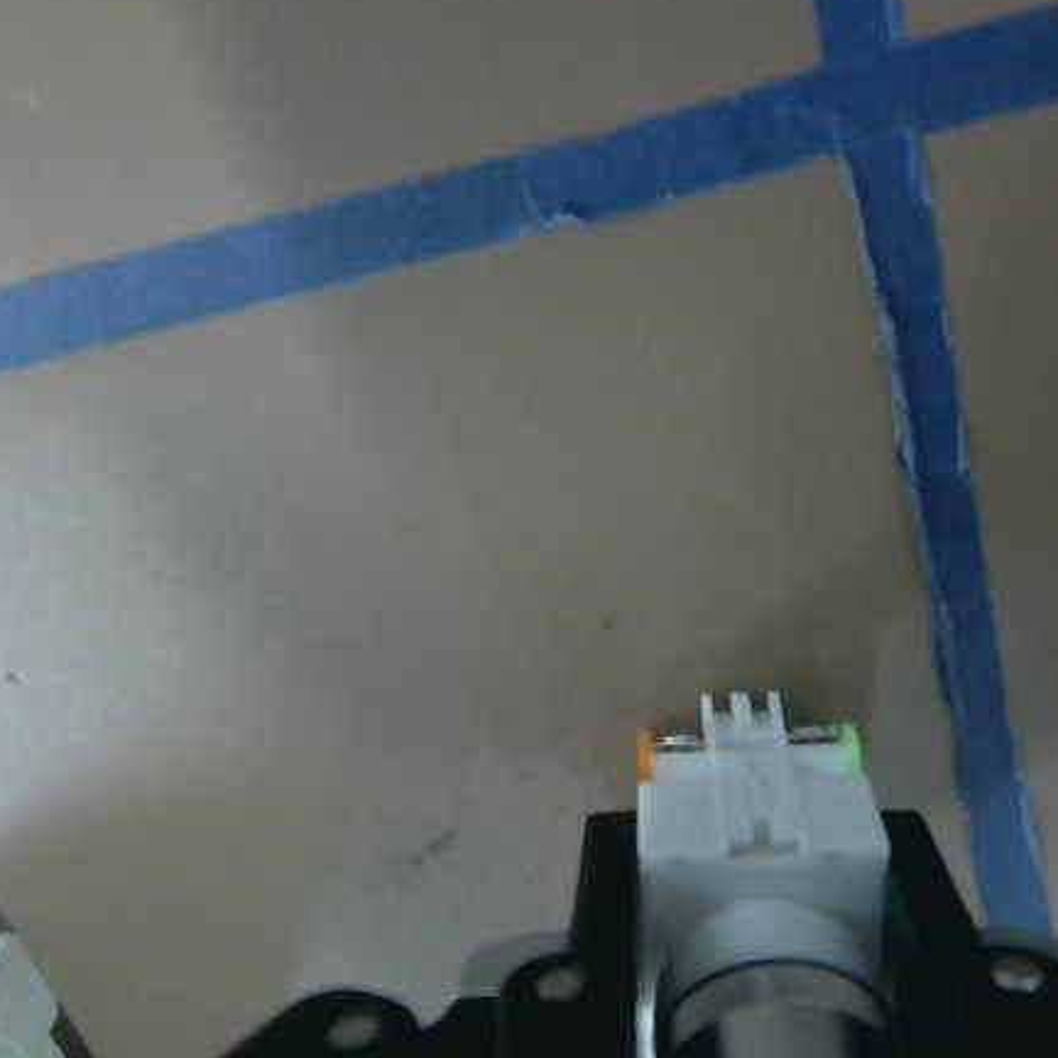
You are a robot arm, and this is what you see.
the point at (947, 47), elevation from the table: 0 millimeters
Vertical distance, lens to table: 145 millimeters
